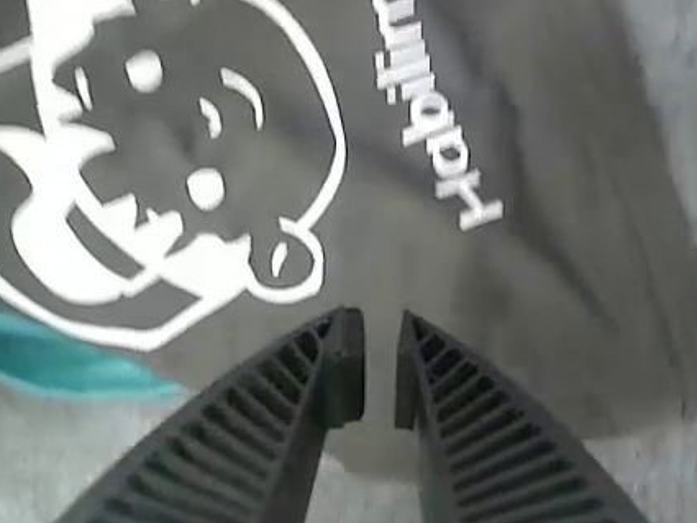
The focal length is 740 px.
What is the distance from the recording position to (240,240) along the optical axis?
0.804ft

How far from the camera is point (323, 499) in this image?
0.904 feet

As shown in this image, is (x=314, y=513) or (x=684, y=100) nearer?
(x=684, y=100)

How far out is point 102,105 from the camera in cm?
21.8

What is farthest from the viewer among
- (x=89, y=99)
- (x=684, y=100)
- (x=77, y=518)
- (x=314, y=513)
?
(x=314, y=513)

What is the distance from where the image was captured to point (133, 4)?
214mm

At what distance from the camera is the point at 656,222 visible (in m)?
0.251

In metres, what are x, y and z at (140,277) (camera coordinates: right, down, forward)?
(-0.065, 0.005, 0.239)

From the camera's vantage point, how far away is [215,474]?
0.312ft

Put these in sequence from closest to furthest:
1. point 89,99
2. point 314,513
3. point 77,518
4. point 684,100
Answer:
point 77,518
point 89,99
point 684,100
point 314,513

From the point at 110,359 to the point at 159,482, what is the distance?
0.188m

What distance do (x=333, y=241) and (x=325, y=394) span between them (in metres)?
0.137

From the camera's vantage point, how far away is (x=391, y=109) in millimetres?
249

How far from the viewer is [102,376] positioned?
273mm

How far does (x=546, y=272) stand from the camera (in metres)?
0.257

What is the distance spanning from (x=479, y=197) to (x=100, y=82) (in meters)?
0.126

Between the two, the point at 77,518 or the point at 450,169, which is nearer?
the point at 77,518

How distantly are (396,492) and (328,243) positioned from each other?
94 mm

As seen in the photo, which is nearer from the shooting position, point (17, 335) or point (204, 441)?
point (204, 441)

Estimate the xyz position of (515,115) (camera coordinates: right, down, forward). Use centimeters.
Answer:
(5.8, -5.1, 25.2)

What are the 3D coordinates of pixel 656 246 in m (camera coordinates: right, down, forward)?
(0.108, -0.005, 0.252)

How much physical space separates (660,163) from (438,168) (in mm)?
78

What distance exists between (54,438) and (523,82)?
0.211 metres
